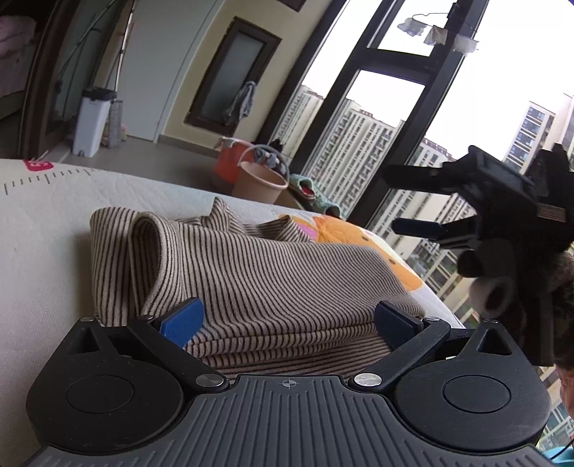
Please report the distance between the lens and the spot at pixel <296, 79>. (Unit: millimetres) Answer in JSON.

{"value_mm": 2008}

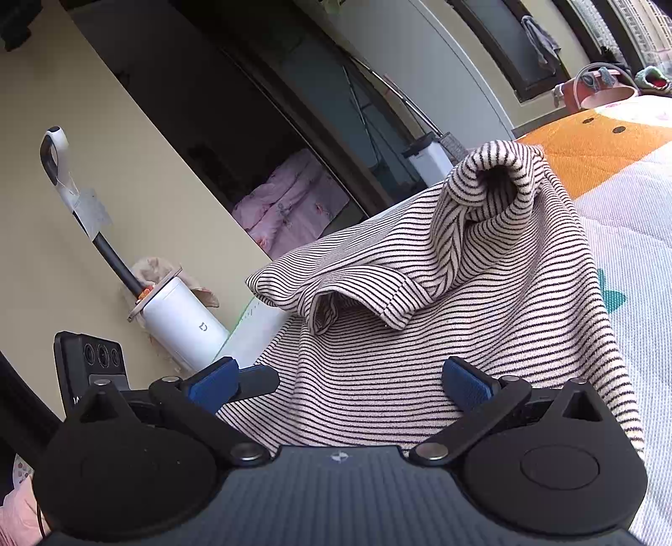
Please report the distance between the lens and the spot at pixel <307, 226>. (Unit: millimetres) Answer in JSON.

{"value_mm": 2053}

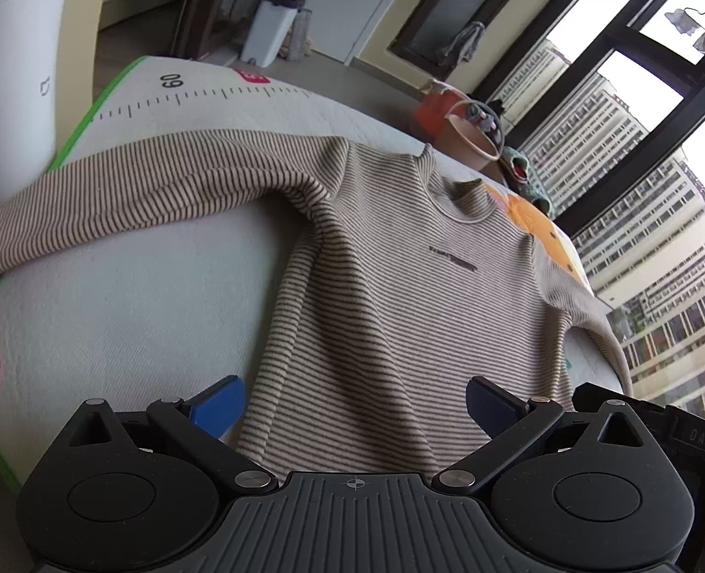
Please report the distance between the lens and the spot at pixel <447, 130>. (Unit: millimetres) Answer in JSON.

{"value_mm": 1407}

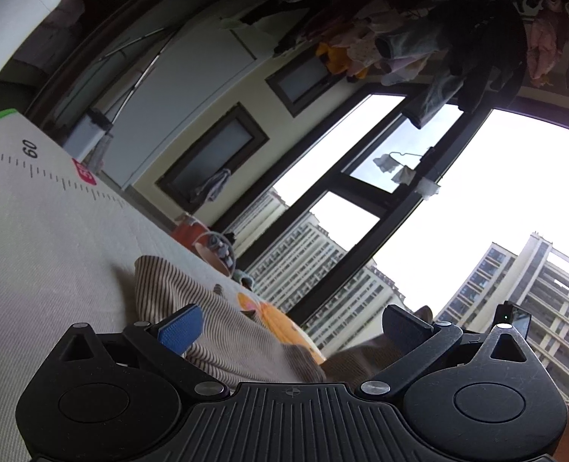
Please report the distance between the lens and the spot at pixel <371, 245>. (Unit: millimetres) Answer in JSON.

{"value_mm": 1408}

